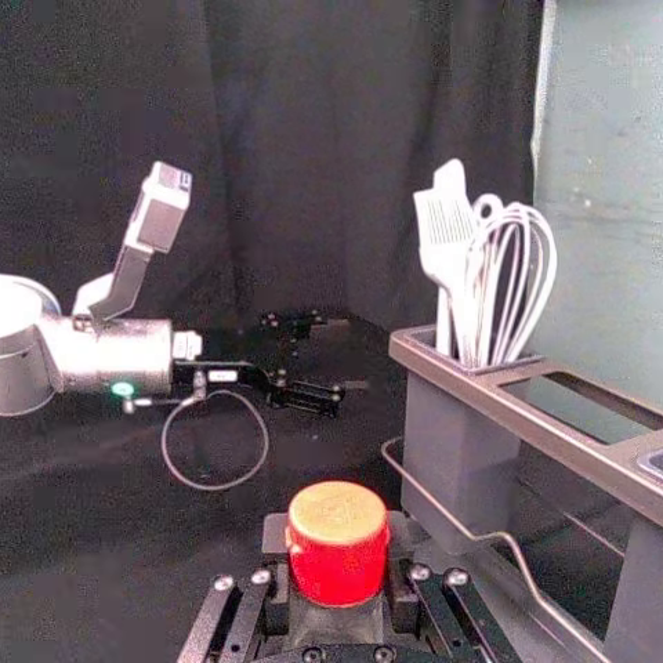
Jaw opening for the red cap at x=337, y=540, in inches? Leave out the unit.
1.0
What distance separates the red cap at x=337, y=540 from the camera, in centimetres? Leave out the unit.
12.4
